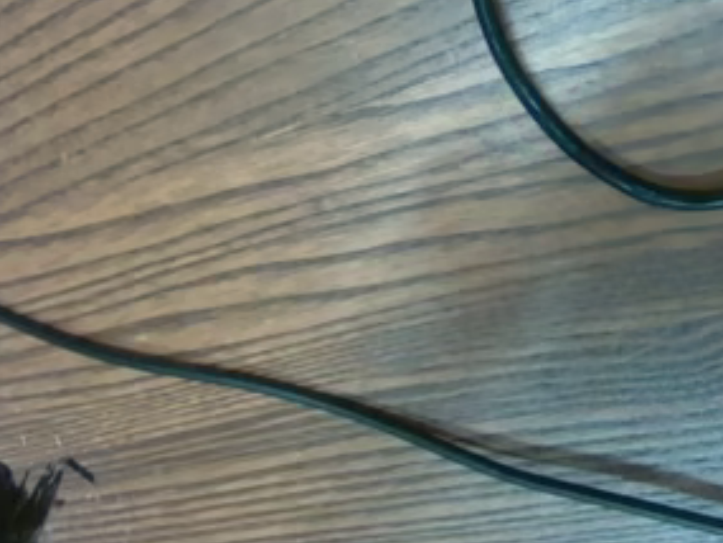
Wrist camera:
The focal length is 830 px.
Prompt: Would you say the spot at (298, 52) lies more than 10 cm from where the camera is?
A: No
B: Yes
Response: B

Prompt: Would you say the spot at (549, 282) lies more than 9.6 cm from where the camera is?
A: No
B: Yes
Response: B

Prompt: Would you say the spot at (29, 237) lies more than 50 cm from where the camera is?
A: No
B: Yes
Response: A

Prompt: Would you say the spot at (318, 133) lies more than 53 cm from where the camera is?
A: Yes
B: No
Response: B

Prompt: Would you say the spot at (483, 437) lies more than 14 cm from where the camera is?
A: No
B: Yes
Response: B

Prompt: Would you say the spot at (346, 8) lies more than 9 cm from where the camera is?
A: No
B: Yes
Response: B

